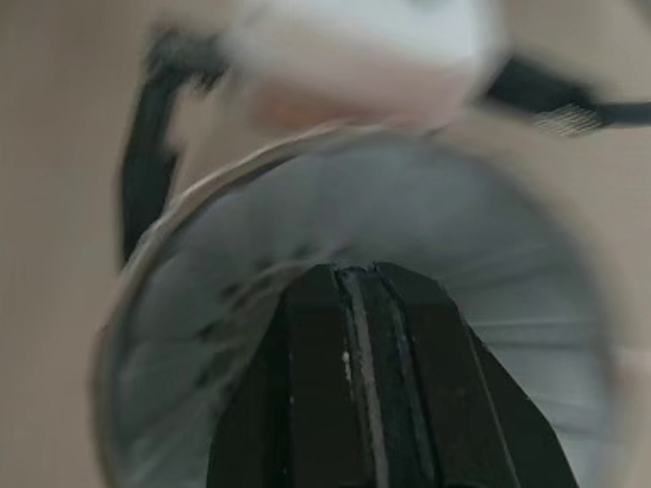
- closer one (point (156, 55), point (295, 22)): point (295, 22)
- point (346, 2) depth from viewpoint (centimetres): 10.8
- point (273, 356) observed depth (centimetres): 7.3
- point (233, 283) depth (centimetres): 10.0
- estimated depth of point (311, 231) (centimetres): 10.4
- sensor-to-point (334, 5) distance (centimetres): 10.7
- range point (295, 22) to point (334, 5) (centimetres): 0.7
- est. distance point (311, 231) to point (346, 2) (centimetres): 3.8
